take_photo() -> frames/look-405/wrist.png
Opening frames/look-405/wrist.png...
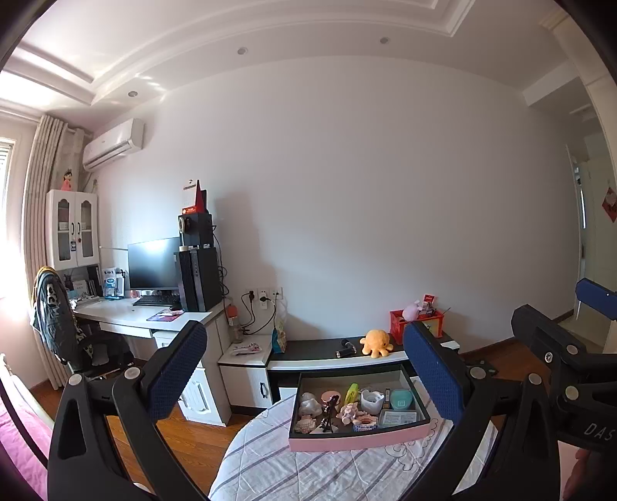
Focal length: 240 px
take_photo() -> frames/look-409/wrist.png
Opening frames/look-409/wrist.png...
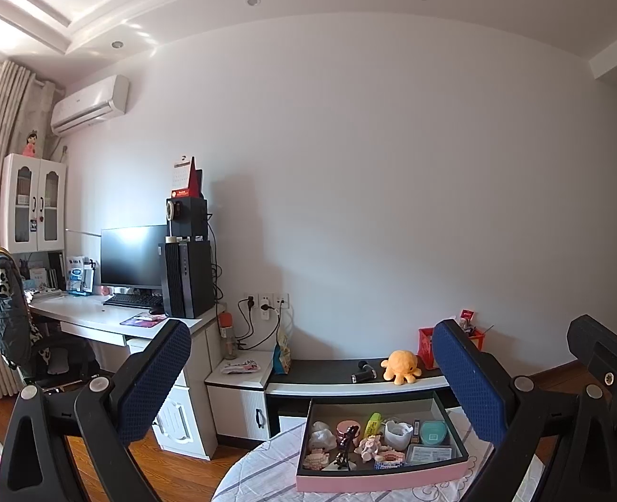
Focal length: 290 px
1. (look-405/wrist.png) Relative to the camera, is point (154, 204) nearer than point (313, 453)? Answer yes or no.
No.
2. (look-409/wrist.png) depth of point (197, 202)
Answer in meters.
1.4
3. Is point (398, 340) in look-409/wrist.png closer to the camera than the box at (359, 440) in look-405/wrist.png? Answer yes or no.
No.
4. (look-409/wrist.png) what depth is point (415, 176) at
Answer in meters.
1.5
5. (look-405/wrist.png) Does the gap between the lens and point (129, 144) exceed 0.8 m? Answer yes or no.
Yes.
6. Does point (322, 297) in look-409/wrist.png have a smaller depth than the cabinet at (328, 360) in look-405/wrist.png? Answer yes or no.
No.
